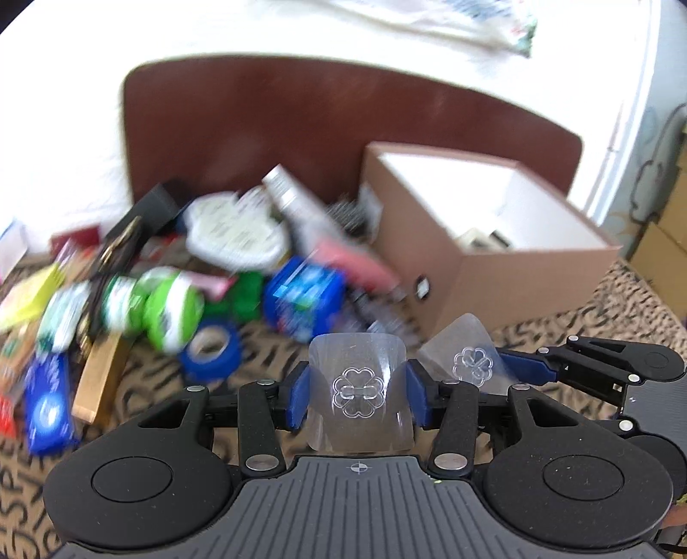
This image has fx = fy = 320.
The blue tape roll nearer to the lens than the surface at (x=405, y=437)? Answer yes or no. no
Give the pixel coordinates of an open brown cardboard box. (x=507, y=275)
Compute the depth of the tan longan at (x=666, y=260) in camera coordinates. I can't spot any tan longan.
